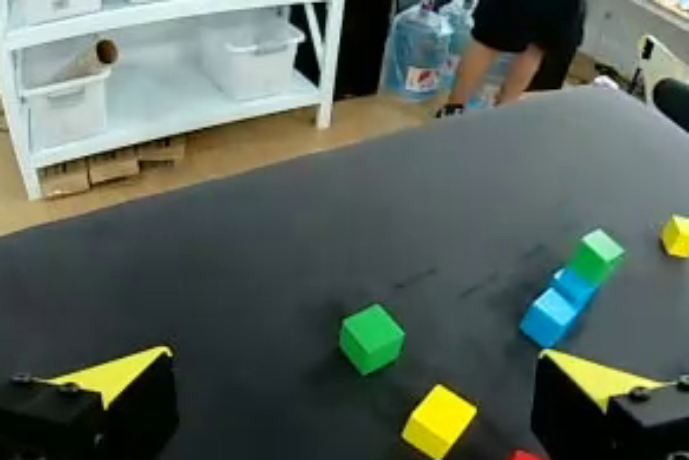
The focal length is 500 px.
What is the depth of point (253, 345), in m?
0.316
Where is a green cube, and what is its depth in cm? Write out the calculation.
Position in the image: (369, 336)
Edges: (347, 358), (393, 320)
Size in the image = sqrt((393 - 347)^2 + (358 - 320)^2) = 60 px
Physical size: about 3.9 cm
Distance from the camera = focal length * physical size / size in the image = 500 * 3.9 / 60 = 32.5 cm
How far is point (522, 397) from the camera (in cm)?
30.7
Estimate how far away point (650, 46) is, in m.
1.719
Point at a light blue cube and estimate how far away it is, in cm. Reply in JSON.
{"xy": [553, 312], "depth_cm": 33.4}
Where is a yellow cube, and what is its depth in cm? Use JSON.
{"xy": [437, 423], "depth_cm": 25.7}
